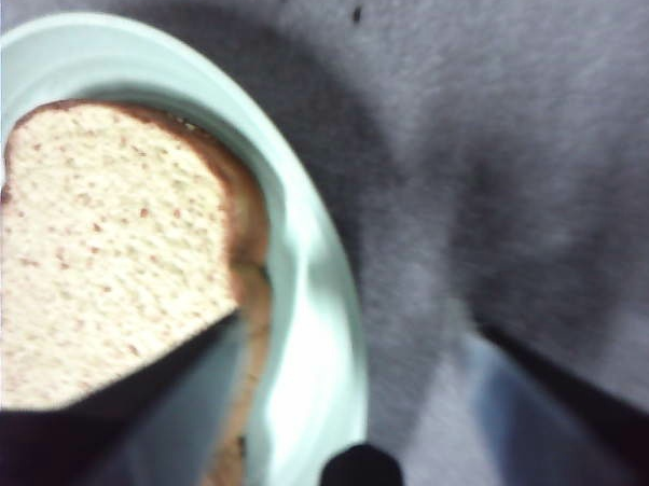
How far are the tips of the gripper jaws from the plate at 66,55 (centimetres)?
approx. 11.9 centimetres
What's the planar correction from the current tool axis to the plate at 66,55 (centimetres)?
left 8.8 centimetres, then up 6.7 centimetres
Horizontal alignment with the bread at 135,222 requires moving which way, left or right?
left
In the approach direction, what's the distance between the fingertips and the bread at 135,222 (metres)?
approx. 0.022 metres
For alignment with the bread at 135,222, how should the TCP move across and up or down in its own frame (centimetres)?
left 6.6 centimetres, then up 2.0 centimetres
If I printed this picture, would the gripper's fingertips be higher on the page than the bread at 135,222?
no
